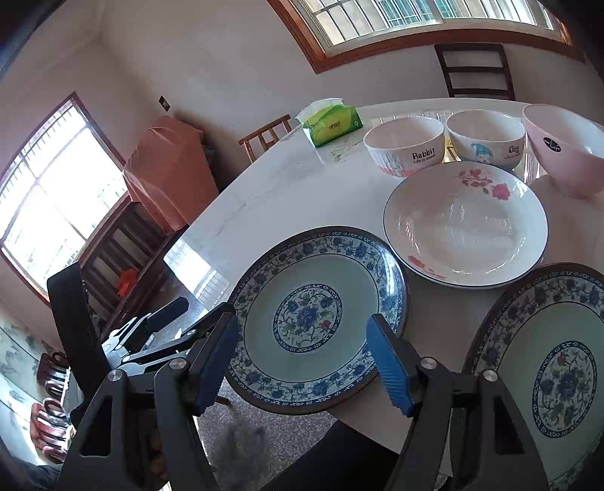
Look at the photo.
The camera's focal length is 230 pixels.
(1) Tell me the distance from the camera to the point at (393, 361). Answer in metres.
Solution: 0.079 m
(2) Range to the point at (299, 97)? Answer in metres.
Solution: 1.234 m
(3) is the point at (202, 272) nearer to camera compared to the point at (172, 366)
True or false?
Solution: false
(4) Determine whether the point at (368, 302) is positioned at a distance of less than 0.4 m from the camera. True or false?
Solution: true
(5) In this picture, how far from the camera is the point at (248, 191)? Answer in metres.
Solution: 0.531 m
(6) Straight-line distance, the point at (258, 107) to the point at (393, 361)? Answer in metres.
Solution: 1.837 m
